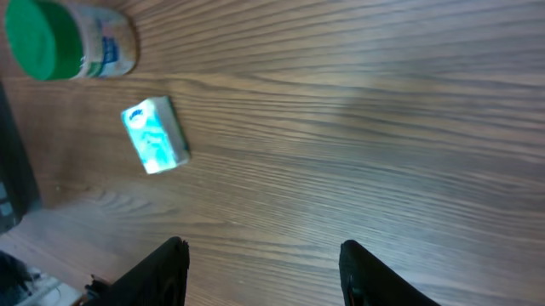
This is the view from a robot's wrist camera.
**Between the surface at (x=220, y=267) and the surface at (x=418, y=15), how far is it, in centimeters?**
32.5 cm

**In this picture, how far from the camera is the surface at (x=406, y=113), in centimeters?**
20.1 cm

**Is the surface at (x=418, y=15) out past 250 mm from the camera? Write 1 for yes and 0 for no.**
0

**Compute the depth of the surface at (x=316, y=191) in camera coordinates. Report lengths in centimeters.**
25.3 cm

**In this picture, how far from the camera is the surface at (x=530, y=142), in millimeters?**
175 mm

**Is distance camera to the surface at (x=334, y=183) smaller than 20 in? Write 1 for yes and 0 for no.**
1

